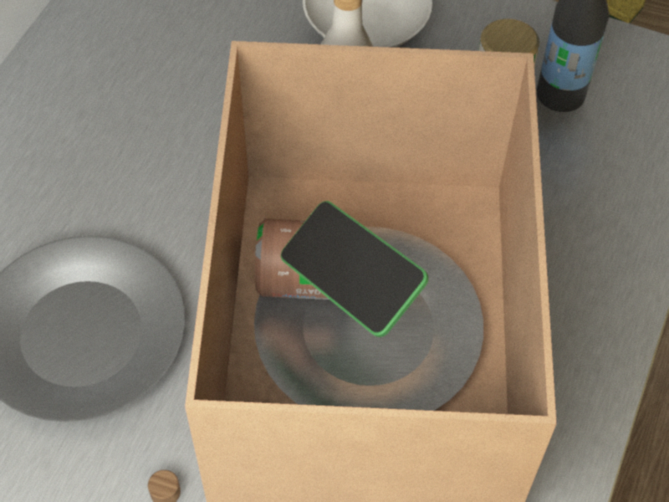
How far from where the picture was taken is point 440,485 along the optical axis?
105.9 centimetres

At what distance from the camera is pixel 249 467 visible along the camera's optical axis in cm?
104.3

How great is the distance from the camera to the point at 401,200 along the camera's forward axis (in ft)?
4.339

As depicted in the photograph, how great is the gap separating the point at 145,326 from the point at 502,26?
517mm

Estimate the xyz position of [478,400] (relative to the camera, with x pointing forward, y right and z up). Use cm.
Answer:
(118.7, 14.7, -15.2)

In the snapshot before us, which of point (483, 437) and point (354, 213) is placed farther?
point (354, 213)

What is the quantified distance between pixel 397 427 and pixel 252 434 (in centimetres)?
12.5

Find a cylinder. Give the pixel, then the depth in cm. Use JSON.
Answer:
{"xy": [164, 486], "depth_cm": 111.3}

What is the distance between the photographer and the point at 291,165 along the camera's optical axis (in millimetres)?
1317

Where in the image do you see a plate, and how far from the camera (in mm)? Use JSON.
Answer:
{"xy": [85, 327], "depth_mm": 1228}

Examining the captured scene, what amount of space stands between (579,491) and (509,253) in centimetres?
25.1

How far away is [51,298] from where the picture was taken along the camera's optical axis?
1.247 meters

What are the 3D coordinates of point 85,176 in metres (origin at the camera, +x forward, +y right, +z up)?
(1.340, -0.286, 0.085)

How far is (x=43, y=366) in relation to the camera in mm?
1203

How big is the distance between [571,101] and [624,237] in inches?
7.34

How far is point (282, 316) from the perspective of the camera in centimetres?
122.6

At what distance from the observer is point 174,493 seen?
111.0 centimetres

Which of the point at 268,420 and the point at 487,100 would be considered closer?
the point at 268,420

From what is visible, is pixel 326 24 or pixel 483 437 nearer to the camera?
pixel 483 437
